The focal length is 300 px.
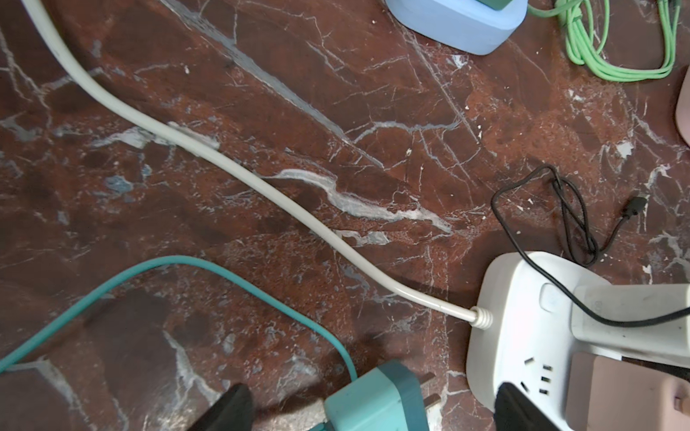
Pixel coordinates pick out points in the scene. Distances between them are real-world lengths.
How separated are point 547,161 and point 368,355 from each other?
0.630 feet

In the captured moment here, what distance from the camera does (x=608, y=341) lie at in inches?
5.78

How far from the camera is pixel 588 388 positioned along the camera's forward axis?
14.8cm

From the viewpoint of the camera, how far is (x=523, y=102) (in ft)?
0.74

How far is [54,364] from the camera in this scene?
0.14 metres

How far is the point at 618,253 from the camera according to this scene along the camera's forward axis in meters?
0.23

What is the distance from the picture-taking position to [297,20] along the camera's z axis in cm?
19.2

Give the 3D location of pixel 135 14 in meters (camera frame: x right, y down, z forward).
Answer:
(-0.107, -0.097, 0.172)

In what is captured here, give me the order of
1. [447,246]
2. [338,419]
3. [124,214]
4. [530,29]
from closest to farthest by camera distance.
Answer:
[338,419] < [124,214] < [447,246] < [530,29]

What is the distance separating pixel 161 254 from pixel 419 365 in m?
0.15

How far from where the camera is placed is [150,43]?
0.17 meters

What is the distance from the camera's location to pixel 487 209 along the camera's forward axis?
0.669ft

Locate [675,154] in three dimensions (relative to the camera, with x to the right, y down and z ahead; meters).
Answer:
(0.317, -0.055, 0.259)

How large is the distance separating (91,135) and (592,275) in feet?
0.95

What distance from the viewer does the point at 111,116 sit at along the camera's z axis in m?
0.16

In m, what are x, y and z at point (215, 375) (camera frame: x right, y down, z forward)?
(-0.064, 0.076, 0.155)

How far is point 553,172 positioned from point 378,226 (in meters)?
0.14

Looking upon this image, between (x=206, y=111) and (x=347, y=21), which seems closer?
(x=206, y=111)

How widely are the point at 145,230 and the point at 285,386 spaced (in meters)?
0.10

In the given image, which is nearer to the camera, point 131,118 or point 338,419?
point 338,419

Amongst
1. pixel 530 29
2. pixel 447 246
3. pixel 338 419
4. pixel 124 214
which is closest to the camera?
pixel 338 419

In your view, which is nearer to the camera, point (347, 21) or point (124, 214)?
point (124, 214)

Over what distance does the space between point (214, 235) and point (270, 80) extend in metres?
0.09
